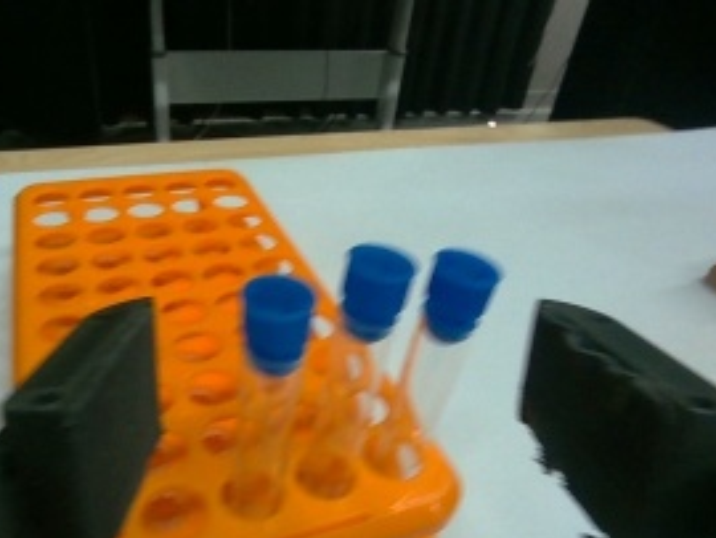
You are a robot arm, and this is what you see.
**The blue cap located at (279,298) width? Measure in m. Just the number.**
0.013

